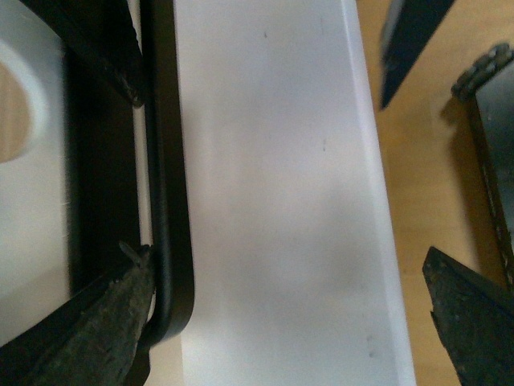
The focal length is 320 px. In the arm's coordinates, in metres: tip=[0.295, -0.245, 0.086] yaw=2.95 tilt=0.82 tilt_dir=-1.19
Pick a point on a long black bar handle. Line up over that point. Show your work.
Long black bar handle: at (159, 185)
Going straight down, the gripper lands at: (367, 254)
Error right in the image ≈ -0.029 m
Error up in the image ≈ 0.023 m
Image right, in the arm's axes = (cos(yaw), sin(yaw)) = (cos(2.95), sin(2.95)) = (-0.982, 0.190)
Image up, in the arm's axes = (-sin(yaw), cos(yaw)) = (-0.190, -0.982)
Move = error right × image right + error up × image up = -0.029 × (-0.982, 0.190) + 0.023 × (-0.190, -0.982) = (0.024, -0.028) m
Goal = tip + move = (0.295, -0.245) + (0.024, -0.028) = (0.319, -0.273) m
Length of the move = √(0.024² + (-0.028)²) = 0.037 m
Lined up already (within 0.02 m)? 0.037 ≥ 0.02, so no
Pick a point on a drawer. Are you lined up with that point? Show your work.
Drawer: at (273, 161)
Going straight down, the gripper lands at: (367, 254)
Error right in the image ≈ -0.071 m
Error up in the image ≈ 0.073 m
Image right, in the arm's axes = (cos(yaw), sin(yaw)) = (cos(2.95), sin(2.95)) = (-0.982, 0.190)
Image up, in the arm's axes = (-sin(yaw), cos(yaw)) = (-0.190, -0.982)
Move = error right × image right + error up × image up = -0.071 × (-0.982, 0.190) + 0.073 × (-0.190, -0.982) = (0.056, -0.085) m
Goal = tip + move = (0.295, -0.245) + (0.056, -0.085) = (0.351, -0.330) m
Length of the move = √(0.056² + (-0.085)²) = 0.102 m
Lined up (within 0.02 m)? 0.102 ≥ 0.02, so no
